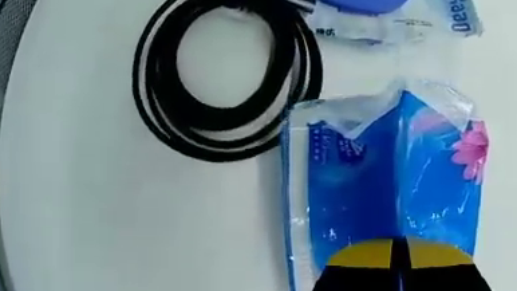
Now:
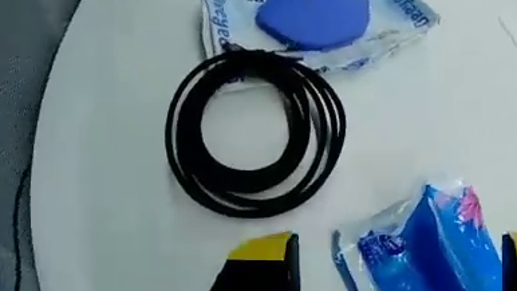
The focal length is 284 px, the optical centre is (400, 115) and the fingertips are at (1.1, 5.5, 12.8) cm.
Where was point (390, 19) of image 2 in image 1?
[431, 8]
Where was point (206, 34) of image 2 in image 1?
out of view
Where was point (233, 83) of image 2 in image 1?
[231, 9]
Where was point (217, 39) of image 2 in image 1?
out of view
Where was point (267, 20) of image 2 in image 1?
out of view
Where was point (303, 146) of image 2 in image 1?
[268, 102]
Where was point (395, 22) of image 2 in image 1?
[435, 14]
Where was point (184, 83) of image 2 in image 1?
out of view
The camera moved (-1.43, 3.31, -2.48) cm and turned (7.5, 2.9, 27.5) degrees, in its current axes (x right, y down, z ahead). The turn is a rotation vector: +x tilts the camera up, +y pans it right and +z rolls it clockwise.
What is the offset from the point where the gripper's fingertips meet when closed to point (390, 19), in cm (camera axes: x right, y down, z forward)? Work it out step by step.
In image 1: (431, 8)
Lens distortion: small
Corrected for the turn = (431, 8) rotated by (-7.5, -2.9, -27.5) degrees = (374, 49)
Parallax in y = 49 - 19 = 30 px
Pixels from centre = 49 - 115 = -66 px
Depth = (focal length * move down - pixels from centre * move ahead) / parallax = (284 * 3.31 - (-66) * (-2.48)) / 30 = (940.04 - 163.68) / 30 = 776.36 / 30 = 25.9 cm
Right of the camera ~ -1.0 cm
Down from the camera ~ -9.2 cm
Offset = (right, down, depth) - fingertips = (-1.0, -9.2, 25.9) - (1.1, 5.5, 12.8) = (-2.1, -14.7, 13.1) cm
Between the fingers? no
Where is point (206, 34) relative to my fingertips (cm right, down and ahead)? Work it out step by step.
In image 1: out of view, so can't triangulate
Depth ~ 17.5 cm
Right of the camera ~ -15.0 cm
Down from the camera ~ -6.3 cm
Offset = (right, down, depth) - fingertips = (-15.0, -6.3, 17.5) - (1.1, 5.5, 12.8) = (-16.1, -11.8, 4.7) cm
Between the fingers? no
